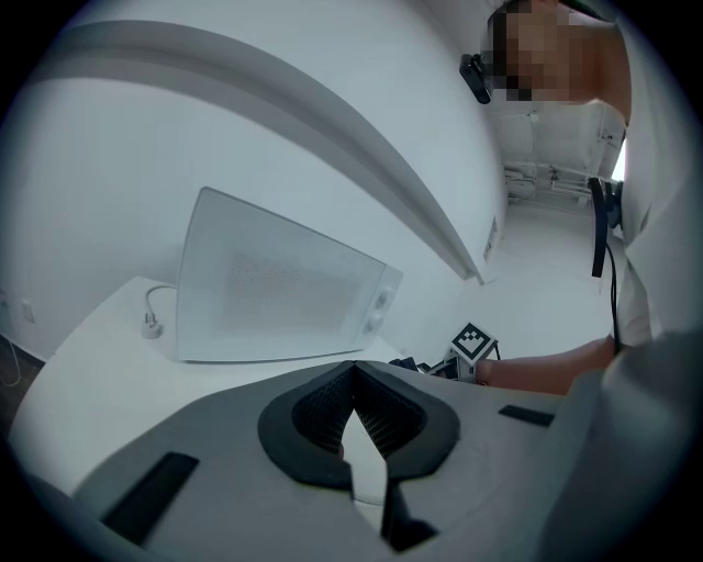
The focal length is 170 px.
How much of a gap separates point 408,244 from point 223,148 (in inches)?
41.21

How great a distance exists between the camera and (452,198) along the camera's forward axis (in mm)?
903

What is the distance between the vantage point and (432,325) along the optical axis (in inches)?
67.48

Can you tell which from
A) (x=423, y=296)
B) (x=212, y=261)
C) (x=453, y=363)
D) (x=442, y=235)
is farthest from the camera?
(x=423, y=296)

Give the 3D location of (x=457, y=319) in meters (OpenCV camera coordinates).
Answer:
(1.551, 0.587, 2.190)

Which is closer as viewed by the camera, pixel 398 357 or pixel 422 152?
pixel 398 357

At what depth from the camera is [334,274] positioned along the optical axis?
299 mm

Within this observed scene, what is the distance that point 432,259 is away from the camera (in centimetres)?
128.0

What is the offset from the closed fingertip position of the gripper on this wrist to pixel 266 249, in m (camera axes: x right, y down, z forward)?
(-0.125, -0.095, 0.099)

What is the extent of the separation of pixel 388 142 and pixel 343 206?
327mm

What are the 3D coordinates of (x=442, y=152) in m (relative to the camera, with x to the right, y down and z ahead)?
(0.503, -0.726, 0.728)

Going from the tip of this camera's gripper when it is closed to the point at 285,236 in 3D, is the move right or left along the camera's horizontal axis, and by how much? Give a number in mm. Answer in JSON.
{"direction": "left", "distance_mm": 103}

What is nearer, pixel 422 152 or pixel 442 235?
pixel 422 152

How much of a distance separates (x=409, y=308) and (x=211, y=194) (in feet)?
4.423

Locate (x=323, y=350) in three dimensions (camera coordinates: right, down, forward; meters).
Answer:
(-0.065, 0.157, 0.351)

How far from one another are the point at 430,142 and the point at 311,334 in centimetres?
100.2

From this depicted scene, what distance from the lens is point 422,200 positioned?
877mm

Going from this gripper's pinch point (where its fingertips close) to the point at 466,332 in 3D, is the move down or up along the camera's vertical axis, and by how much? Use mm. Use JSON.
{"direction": "down", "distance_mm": 44}

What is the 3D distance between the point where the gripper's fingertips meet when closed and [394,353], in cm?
49.7

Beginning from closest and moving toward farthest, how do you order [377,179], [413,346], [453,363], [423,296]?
[453,363] < [377,179] < [423,296] < [413,346]

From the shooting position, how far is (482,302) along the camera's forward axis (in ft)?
7.136

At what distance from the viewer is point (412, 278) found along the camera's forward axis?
118.5cm

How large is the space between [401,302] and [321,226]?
0.816m

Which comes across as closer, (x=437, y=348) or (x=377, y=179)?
(x=377, y=179)

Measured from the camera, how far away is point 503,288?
78.33 inches

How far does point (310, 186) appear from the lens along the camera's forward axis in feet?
1.936

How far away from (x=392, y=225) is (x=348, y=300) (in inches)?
27.78
